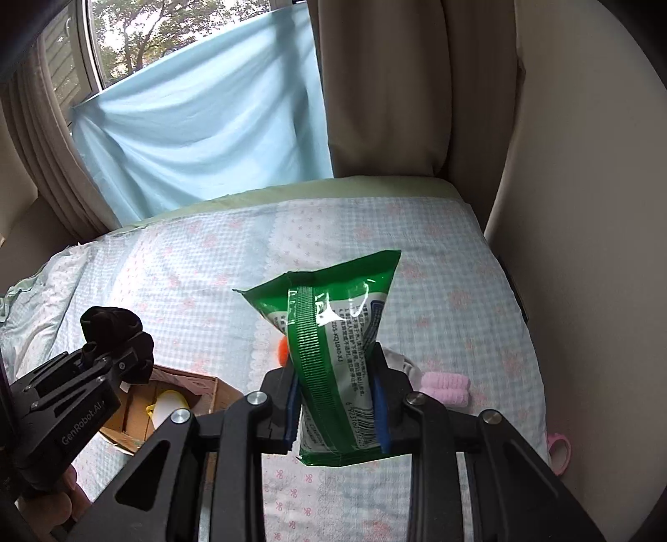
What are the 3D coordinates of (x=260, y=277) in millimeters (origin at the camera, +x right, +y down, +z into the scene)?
(-164, -16, 552)

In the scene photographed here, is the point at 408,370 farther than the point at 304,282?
Yes

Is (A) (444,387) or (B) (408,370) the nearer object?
(A) (444,387)

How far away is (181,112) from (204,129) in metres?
0.131

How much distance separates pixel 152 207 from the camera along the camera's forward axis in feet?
3.353

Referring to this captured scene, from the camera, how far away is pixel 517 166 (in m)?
0.557

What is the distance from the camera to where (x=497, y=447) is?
0.049 metres

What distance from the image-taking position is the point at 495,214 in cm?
75.1

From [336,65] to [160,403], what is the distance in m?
0.895

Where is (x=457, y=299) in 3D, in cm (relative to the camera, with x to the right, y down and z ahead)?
(23.8, 3.0, 45.5)

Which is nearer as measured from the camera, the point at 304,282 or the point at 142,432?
the point at 304,282

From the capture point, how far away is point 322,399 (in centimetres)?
9.5

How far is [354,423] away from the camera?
0.096m

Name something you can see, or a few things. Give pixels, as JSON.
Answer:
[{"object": "scrunchie", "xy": [117, 329]}, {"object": "pink tape roll", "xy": [559, 452]}, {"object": "box", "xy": [209, 392]}]

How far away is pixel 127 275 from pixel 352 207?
0.743m

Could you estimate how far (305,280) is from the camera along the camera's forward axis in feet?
0.351

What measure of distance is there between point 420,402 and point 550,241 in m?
0.680

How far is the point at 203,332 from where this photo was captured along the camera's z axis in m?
0.486
